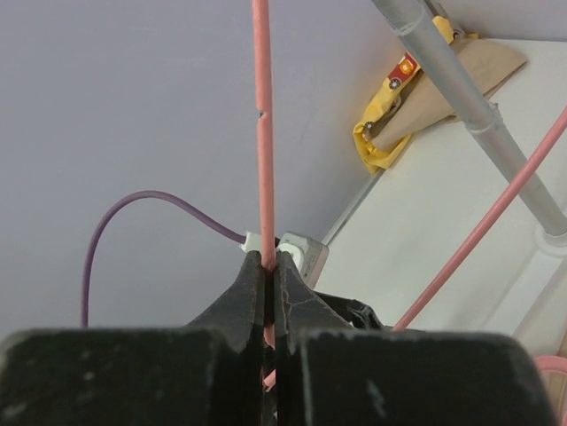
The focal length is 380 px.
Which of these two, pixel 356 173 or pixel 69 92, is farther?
pixel 356 173

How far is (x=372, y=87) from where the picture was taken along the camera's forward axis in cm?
74.2

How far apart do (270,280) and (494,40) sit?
2.402ft

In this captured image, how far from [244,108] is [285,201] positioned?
20.4cm

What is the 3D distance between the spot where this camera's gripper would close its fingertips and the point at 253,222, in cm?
60.0

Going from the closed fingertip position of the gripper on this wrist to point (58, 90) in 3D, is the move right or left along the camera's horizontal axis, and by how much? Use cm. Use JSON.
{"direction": "left", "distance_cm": 30.6}

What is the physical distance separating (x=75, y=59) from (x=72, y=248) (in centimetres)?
29.2

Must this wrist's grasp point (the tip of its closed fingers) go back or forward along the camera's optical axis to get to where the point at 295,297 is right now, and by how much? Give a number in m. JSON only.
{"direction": "back", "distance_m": 0.054}

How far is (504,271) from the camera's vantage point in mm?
500

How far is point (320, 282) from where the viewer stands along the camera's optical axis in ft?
2.371

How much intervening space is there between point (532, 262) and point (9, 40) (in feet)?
2.304

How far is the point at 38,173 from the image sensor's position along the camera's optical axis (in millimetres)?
549

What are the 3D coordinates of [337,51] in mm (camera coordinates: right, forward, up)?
(96, 679, 284)

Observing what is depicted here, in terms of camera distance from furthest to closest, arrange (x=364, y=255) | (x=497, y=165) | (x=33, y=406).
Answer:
(x=364, y=255), (x=497, y=165), (x=33, y=406)

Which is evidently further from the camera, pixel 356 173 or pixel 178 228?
pixel 356 173

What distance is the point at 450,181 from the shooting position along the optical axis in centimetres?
61.5

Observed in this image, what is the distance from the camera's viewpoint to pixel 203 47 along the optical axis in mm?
578

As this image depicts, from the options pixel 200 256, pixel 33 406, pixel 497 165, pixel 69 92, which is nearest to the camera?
pixel 33 406

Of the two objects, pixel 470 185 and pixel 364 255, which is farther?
pixel 364 255

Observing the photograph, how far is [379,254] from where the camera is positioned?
65.2 centimetres

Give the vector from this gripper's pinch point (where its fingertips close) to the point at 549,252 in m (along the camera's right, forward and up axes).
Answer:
(0.314, 0.299, -0.029)

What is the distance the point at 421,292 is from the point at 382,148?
0.905 feet

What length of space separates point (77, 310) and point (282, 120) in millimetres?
495

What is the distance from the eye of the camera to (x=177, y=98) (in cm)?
59.2

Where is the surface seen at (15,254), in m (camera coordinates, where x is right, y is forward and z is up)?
(-0.418, 0.583, -0.064)

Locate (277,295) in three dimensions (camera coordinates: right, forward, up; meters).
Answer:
(-0.002, 0.101, -0.022)

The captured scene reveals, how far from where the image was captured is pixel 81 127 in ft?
1.801
